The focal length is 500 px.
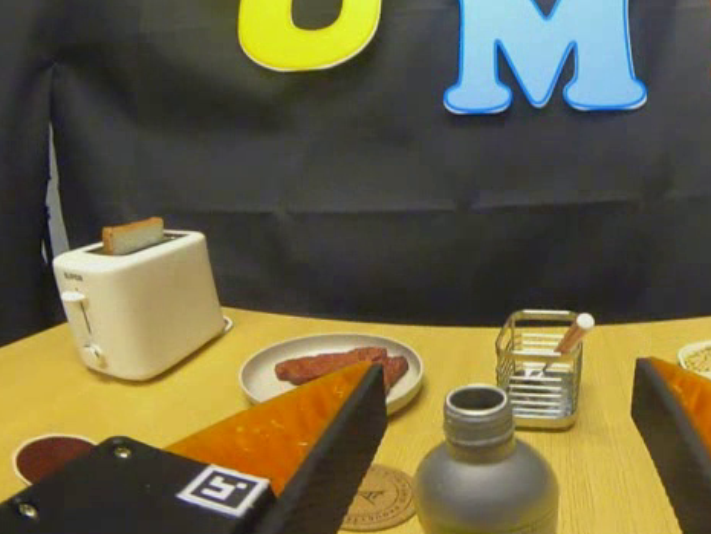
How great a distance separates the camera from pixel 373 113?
0.702 meters

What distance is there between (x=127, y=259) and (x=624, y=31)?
74.1 centimetres

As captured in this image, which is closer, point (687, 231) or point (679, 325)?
point (679, 325)

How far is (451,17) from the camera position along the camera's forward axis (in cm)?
64.4

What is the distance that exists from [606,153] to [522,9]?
0.281 m

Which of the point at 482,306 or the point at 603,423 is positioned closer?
the point at 603,423

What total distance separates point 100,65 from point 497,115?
76.7 centimetres

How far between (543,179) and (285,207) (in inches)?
15.36

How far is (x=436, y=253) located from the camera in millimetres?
718

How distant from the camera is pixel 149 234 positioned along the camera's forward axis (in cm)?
58.0

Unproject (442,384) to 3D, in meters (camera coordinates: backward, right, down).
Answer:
(-0.447, 0.073, 0.125)

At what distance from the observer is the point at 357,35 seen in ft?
2.247

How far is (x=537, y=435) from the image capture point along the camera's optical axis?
356mm

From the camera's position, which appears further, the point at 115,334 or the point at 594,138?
the point at 594,138

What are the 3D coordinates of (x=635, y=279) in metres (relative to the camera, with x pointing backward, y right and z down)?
(-0.646, 0.398, 0.033)

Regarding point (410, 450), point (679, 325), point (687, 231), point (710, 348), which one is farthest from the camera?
point (687, 231)

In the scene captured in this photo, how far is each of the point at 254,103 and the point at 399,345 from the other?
19.24 inches

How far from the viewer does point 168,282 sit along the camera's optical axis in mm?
532

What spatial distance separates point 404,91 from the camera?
0.684m

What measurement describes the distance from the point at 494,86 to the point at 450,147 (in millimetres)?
121

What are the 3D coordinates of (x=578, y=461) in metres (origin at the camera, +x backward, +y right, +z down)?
(-0.315, 0.145, 0.170)

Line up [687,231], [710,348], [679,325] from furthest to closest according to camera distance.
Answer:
[687,231] > [679,325] > [710,348]

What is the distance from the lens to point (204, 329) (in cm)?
58.9
